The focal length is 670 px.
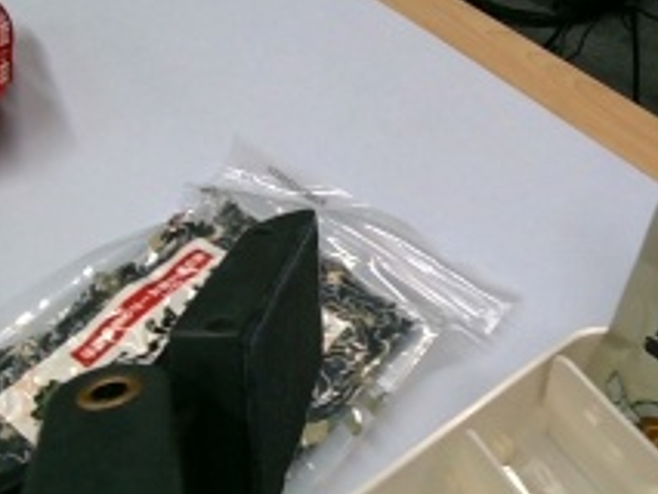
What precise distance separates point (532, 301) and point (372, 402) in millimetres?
103

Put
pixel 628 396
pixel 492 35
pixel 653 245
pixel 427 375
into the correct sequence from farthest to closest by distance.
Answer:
pixel 492 35, pixel 427 375, pixel 628 396, pixel 653 245

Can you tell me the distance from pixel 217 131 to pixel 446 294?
0.639ft

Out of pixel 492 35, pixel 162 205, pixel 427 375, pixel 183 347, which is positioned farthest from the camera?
pixel 492 35

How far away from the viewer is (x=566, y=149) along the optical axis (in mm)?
408

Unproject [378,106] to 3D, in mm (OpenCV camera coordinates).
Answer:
(34, -95, 450)

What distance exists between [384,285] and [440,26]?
281 millimetres

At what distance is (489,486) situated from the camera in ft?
0.795

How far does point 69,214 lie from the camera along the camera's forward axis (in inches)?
16.11

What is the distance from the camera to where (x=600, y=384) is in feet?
0.874

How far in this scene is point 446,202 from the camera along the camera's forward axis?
38.9 centimetres

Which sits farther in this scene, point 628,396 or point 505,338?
point 505,338

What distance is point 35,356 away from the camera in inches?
12.95

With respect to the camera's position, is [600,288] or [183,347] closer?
[183,347]

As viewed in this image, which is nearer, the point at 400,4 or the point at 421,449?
the point at 421,449

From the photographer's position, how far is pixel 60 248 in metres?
0.393

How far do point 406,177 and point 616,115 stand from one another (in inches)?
6.74

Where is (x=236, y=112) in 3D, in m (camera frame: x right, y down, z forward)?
(-0.059, -0.089, 0.456)

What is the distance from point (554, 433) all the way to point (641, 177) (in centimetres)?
18.5

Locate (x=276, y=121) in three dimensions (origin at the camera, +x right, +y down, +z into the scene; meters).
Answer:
(-0.033, -0.082, 0.447)

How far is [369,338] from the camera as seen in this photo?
32.1 centimetres

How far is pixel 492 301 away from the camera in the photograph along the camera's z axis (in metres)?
0.340

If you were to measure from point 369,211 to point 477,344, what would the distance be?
10.3 cm
